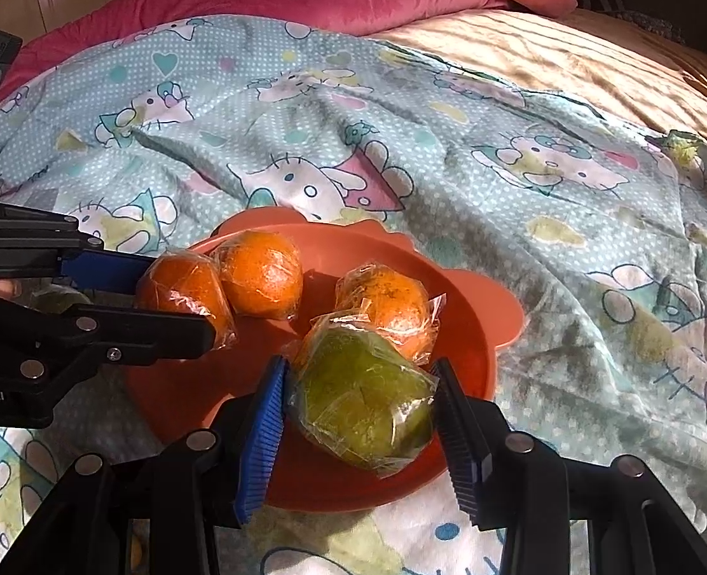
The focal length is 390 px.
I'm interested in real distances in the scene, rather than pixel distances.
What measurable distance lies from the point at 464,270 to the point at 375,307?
6.5cm

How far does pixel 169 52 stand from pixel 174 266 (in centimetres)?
33.1

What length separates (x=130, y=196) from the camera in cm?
24.9

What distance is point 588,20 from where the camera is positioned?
0.79 m

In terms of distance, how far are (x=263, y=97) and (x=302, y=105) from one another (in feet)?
0.20

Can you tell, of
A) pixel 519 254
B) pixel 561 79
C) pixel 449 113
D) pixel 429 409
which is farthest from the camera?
pixel 561 79

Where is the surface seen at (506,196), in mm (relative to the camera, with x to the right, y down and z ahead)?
(97, -58, 230)

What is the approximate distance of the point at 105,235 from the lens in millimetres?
221

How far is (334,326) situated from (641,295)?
0.568ft

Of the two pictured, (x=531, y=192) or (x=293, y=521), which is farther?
(x=531, y=192)

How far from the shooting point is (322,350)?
0.11m

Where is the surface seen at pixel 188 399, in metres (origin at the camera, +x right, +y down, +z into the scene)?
(-0.064, 0.044, 0.139)

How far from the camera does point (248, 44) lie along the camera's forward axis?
1.198ft

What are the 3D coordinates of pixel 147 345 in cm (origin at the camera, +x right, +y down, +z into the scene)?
(-6.8, 2.0, 11.6)

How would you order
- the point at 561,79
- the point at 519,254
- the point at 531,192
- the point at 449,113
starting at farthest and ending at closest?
the point at 561,79, the point at 449,113, the point at 531,192, the point at 519,254

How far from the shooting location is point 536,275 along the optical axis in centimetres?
16.4

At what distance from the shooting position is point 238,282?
160 mm

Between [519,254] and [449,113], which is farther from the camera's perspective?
[449,113]

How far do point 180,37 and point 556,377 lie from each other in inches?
17.66

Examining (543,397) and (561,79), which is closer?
(543,397)

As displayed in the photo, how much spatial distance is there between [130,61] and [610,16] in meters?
1.54

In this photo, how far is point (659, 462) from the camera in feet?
0.33

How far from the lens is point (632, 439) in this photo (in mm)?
108
